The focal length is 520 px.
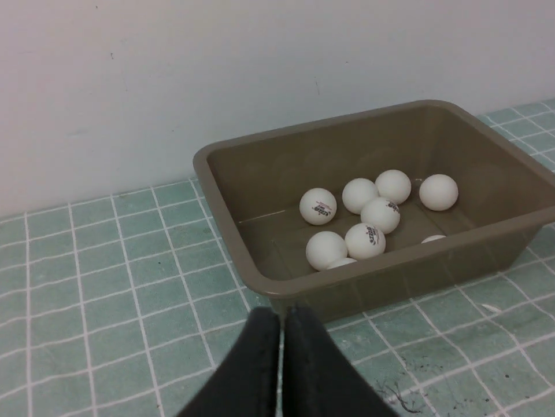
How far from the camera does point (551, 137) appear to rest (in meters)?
0.73

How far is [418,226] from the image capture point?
56.3 centimetres

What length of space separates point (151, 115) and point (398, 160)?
0.29 metres

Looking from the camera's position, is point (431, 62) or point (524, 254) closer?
point (524, 254)

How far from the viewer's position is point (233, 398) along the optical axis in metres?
0.08

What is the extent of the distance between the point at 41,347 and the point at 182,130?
28.5 centimetres

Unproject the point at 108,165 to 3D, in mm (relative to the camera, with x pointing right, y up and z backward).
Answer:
(-197, 50, -608)

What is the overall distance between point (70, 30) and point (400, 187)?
37.3 cm

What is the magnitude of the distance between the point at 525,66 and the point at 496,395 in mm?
521

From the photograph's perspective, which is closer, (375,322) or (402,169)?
(375,322)

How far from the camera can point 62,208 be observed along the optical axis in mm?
605

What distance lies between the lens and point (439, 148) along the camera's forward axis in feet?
1.98

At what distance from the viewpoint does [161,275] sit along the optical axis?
515 millimetres

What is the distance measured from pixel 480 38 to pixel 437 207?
0.26 m

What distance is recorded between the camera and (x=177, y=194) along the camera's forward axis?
0.62 metres

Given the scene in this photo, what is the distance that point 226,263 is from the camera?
1.726 feet

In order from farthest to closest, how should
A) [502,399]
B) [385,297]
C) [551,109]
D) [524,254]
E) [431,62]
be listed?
1. [551,109]
2. [431,62]
3. [524,254]
4. [385,297]
5. [502,399]

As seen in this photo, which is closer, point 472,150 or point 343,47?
point 472,150

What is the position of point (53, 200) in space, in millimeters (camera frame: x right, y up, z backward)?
(-263, 10, -611)

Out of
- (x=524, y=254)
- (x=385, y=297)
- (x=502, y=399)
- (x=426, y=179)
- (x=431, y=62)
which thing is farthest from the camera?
(x=431, y=62)

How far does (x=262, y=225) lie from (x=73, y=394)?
251 millimetres

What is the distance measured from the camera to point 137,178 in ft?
2.08

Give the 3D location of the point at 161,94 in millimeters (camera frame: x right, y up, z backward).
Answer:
(-129, 126, -577)
